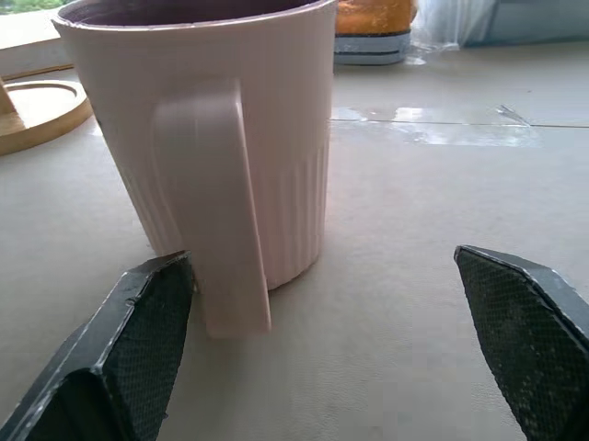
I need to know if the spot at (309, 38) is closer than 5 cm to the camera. Nope.
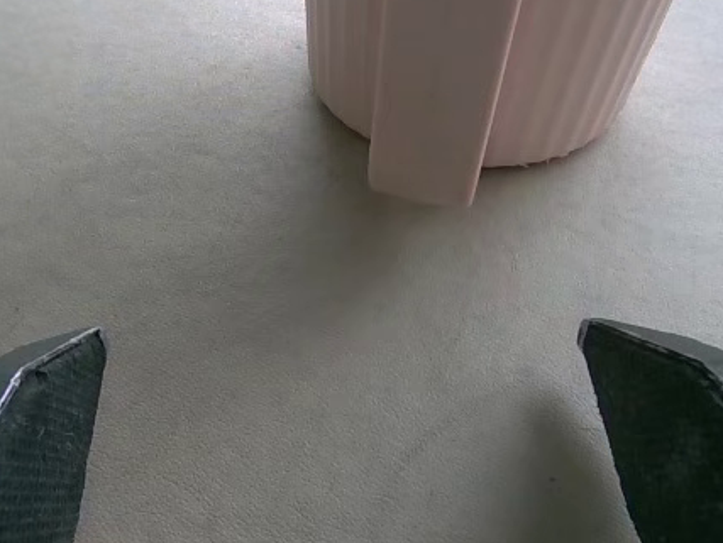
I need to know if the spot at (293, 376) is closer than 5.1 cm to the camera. Nope.
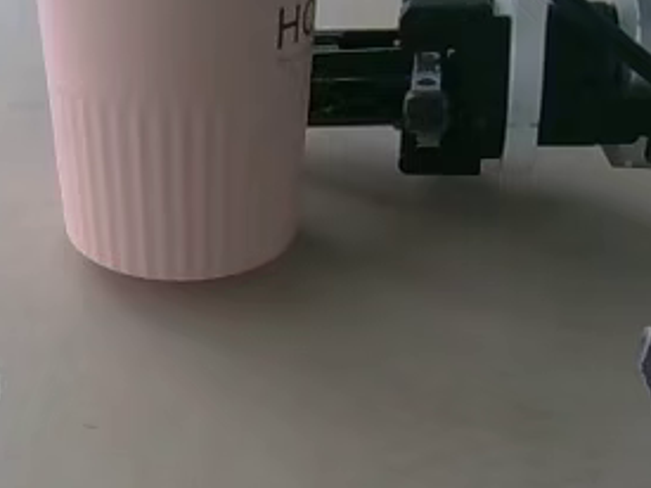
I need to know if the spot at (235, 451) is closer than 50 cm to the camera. Yep.
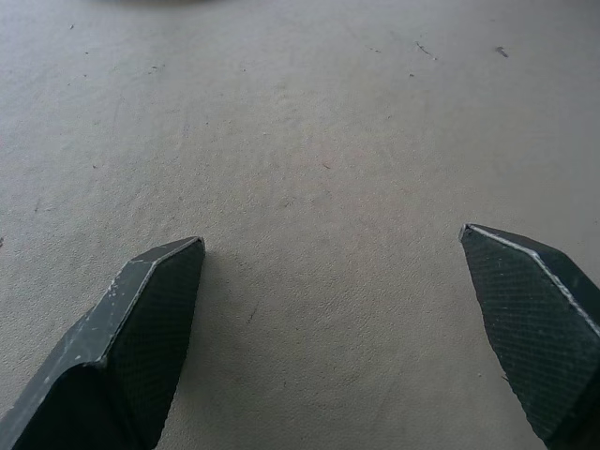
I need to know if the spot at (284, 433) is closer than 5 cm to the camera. Nope.
